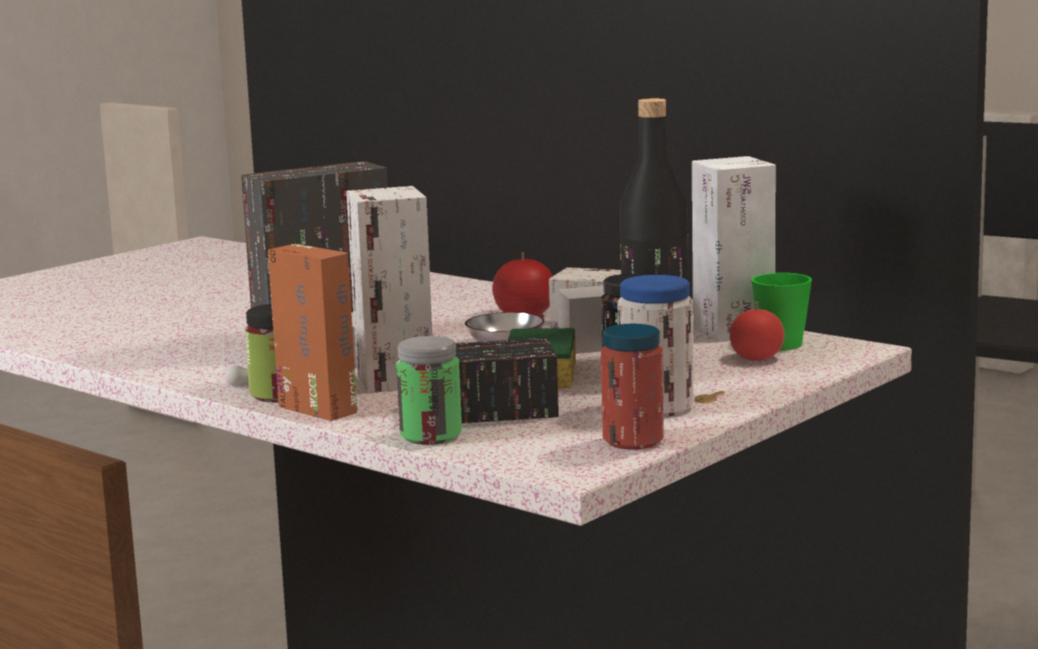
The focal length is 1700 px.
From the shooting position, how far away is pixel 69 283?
2.472 meters

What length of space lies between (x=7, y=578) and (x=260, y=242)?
47.45 inches

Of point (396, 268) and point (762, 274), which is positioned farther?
point (762, 274)

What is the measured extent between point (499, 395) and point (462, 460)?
0.428ft

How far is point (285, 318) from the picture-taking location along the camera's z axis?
178.5 cm

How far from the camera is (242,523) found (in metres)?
3.860

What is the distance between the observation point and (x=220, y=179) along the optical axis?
651.6 cm

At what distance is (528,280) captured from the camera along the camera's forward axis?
84.04 inches

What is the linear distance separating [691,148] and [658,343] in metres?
0.704

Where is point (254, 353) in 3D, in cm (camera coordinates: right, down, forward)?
(-28.5, 3.1, 183.0)

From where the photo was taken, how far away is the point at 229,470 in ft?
13.865

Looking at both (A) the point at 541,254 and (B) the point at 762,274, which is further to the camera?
(A) the point at 541,254

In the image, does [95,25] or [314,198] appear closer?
[314,198]

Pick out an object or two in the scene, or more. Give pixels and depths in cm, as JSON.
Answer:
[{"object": "box", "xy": [730, 238], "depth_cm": 200.1}, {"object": "jar", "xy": [632, 386], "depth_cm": 162.3}]

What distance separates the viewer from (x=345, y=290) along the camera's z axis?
175.7 cm

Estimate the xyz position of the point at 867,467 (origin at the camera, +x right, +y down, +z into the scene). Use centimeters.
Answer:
(45.2, 18.6, 220.2)

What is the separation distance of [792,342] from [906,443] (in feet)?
0.911

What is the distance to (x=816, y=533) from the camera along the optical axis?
89.59 inches
